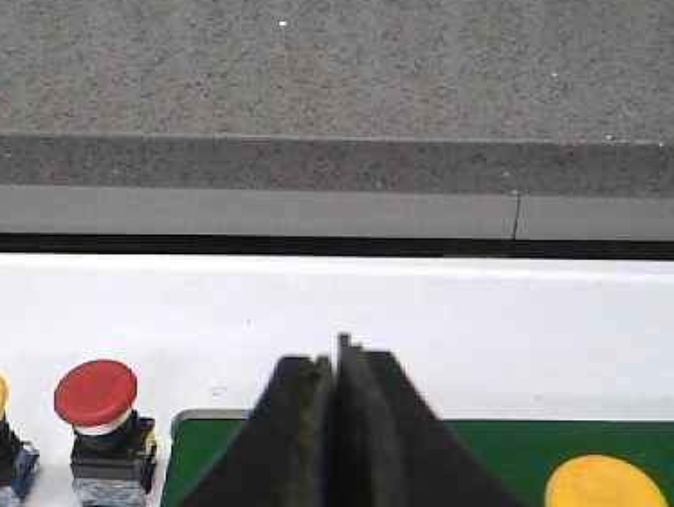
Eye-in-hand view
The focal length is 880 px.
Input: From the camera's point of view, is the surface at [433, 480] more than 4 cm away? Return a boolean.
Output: true
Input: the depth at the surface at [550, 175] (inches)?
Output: about 21.4 in
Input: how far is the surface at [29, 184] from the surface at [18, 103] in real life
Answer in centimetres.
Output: about 5.3 cm
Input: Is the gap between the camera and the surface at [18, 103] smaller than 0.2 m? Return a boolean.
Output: false
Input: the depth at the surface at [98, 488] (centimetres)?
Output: about 45.1 cm
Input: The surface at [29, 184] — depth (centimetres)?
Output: about 57.4 cm
